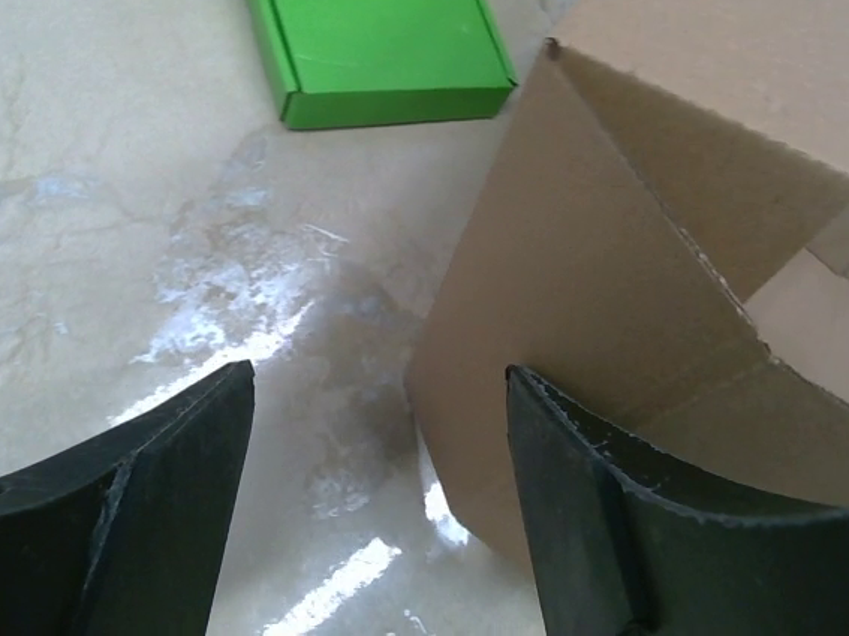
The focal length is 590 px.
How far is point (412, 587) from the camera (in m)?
0.232
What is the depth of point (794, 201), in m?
0.103
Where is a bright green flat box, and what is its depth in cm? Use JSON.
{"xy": [375, 39], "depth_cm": 28.4}
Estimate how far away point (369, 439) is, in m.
0.245
